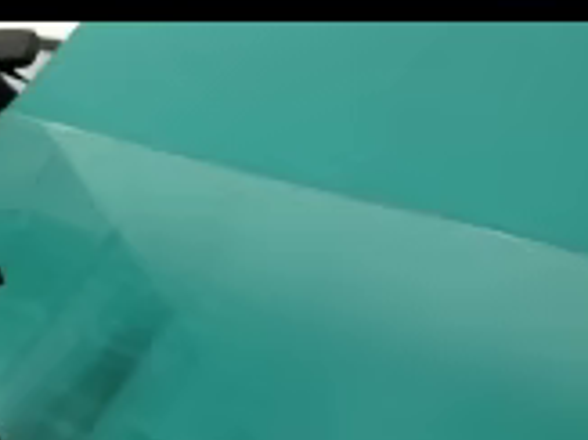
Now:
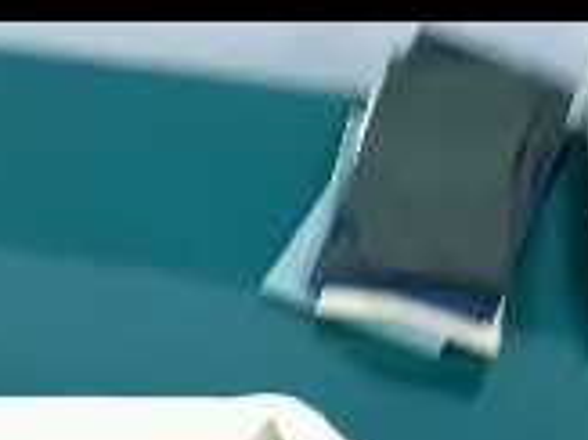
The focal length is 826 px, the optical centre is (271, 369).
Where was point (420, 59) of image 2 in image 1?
out of view
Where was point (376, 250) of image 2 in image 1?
out of view
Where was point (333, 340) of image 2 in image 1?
out of view
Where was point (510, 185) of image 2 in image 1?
out of view
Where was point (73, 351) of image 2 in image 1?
[349, 319]
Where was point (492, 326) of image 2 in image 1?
out of view
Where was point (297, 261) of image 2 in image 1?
out of view
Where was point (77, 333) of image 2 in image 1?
[356, 297]
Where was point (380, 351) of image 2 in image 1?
out of view
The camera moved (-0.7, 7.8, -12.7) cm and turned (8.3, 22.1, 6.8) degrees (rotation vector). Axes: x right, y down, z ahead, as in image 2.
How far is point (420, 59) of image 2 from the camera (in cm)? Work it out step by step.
In image 1: out of view, so can't triangulate
Depth ~ 84.2 cm
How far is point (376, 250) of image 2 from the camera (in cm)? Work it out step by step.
In image 1: out of view, so can't triangulate
Depth ~ 73.1 cm
